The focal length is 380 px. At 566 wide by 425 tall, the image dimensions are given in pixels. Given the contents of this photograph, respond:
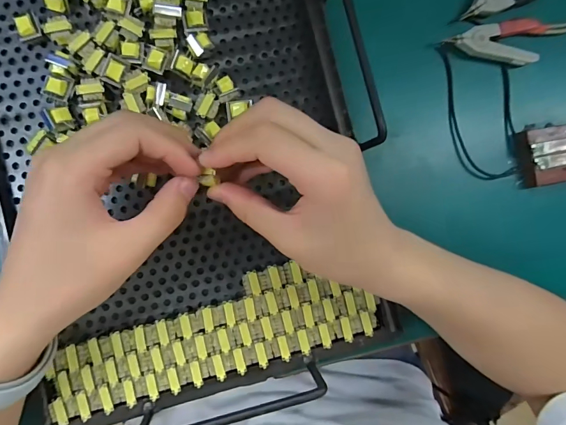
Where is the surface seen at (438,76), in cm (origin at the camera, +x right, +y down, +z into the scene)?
(13.4, -11.8, 33.1)

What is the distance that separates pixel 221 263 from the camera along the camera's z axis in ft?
0.971

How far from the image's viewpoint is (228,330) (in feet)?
0.921

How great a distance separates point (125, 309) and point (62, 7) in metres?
0.231

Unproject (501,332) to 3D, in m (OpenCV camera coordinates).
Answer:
(0.150, 0.082, 0.273)

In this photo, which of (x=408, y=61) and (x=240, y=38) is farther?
(x=408, y=61)

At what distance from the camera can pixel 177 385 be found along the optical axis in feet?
0.901

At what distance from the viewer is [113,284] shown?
7.76 inches

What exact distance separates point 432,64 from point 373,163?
104 mm

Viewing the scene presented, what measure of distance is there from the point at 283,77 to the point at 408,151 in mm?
143

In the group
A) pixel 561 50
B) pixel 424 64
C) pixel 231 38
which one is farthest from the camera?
pixel 561 50

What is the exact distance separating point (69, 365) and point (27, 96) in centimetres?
20.3

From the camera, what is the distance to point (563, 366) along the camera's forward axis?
28.0 cm

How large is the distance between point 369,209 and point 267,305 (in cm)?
11.4

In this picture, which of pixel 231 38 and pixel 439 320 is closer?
pixel 439 320

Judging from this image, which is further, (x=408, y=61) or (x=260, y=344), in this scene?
(x=408, y=61)

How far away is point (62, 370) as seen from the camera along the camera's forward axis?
26.3 cm

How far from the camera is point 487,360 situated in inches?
11.78

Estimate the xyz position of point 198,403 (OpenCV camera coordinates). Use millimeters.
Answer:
(-91, 201, 399)

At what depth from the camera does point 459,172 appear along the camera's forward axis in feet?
1.125

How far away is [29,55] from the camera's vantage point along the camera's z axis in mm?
272

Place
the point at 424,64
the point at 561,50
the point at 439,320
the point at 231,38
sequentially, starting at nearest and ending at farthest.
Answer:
the point at 439,320
the point at 231,38
the point at 424,64
the point at 561,50

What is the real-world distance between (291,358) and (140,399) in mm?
114
